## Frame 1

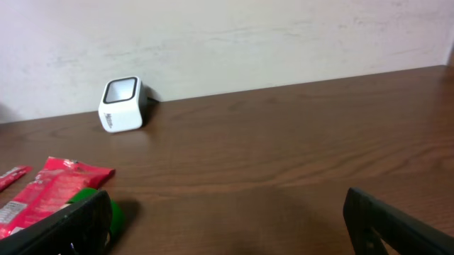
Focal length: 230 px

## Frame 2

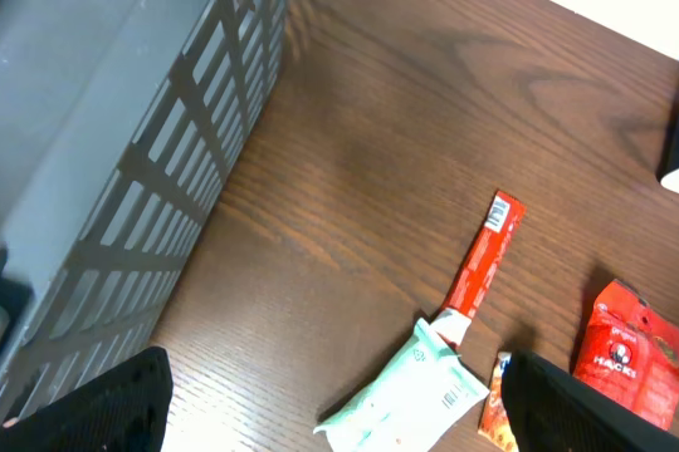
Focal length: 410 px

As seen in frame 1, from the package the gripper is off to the right.
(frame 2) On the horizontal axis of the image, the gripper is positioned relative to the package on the left.
